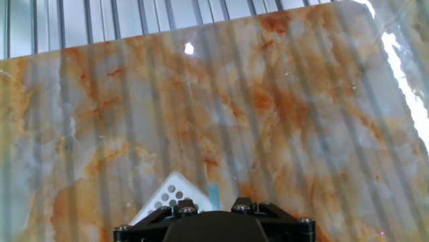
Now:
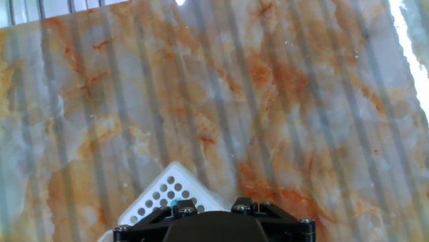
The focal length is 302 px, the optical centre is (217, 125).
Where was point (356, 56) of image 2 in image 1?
[353, 88]
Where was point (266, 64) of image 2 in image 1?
[268, 93]
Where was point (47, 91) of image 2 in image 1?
[61, 112]
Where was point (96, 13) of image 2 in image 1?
[112, 45]
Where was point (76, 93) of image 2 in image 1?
[88, 115]
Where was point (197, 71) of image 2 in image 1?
[203, 98]
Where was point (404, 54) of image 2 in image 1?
[399, 87]
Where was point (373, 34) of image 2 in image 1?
[369, 68]
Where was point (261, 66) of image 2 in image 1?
[263, 95]
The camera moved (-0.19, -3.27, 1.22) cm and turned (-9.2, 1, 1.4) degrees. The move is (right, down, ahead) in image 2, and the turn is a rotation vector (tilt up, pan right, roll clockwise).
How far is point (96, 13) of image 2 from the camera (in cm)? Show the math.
Same point in image 1: (112, 45)
Lens distortion: small
Without the rotation = (112, 45) rotated by (9.2, -1, -1.4) degrees = (97, -8)
Disparity in y = -8 − 13 = -21 px
Pixels from centre = -8 − 125 = -133 px
Depth = (focal length × move down − pixels from centre × move ahead) ÷ disparity = (302 × (-3.27) − (-133) × 1.22) ÷ (-21) = (-987.54 − (-162.26)) ÷ (-21) = -825.28 ÷ (-21) = 39.3 cm
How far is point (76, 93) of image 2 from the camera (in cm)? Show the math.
Same point in image 1: (88, 115)
Lens distortion: small
Without the rotation = (88, 115) rotated by (9.2, -1, -1.4) degrees = (79, 69)
Disparity in y = 69 − 93 = -24 px
Pixels from centre = 69 − 125 = -56 px
Depth = (focal length × move down − pixels from centre × move ahead) ÷ disparity = (302 × (-3.27) − (-56) × 1.22) ÷ (-24) = (-987.54 − (-68.32)) ÷ (-24) = -919.22 ÷ (-24) = 38.3 cm
